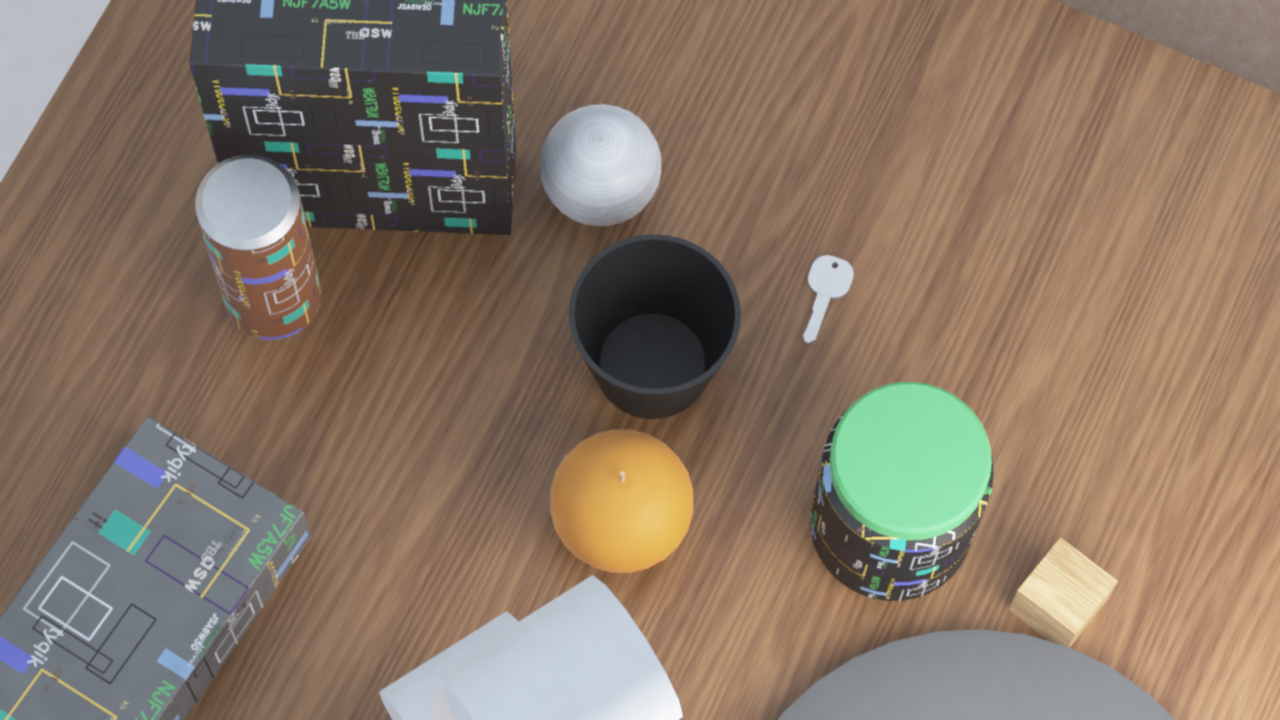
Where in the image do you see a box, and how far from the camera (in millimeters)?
(367, 106), 1496 millimeters

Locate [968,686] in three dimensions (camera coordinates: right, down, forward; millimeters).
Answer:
(172, 171, 1544)

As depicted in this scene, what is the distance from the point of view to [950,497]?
147.0 cm

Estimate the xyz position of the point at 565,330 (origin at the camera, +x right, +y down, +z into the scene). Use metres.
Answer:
(-0.041, -0.016, 1.624)

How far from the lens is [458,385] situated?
1612mm

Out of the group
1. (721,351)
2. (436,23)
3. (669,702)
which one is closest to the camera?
(669,702)

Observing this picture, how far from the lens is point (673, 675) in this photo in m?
1.556

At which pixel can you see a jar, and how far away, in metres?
(901,491), 1.471 metres

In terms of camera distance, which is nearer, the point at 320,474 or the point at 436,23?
the point at 436,23

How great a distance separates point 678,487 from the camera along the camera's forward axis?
5.026 feet

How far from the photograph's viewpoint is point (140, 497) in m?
1.538

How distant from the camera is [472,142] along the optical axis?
153.2cm

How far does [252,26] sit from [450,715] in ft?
1.266

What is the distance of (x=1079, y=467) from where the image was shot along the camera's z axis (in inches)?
63.00

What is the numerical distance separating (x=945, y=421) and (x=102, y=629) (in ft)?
1.452

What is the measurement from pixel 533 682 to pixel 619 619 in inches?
1.57

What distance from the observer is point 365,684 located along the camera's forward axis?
1.552 m

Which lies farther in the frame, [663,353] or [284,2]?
[663,353]

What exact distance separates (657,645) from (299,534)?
0.648 ft
